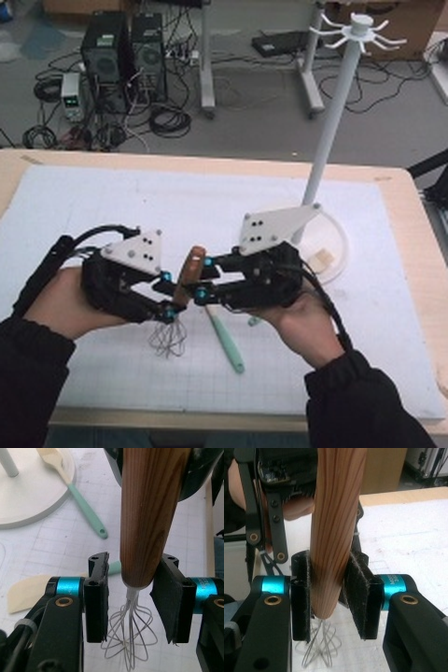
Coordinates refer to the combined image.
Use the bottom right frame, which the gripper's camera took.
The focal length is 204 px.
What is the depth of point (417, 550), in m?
0.409
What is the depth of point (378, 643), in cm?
27.7
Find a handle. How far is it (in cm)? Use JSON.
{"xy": [338, 518], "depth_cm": 7.7}
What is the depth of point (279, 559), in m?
0.147
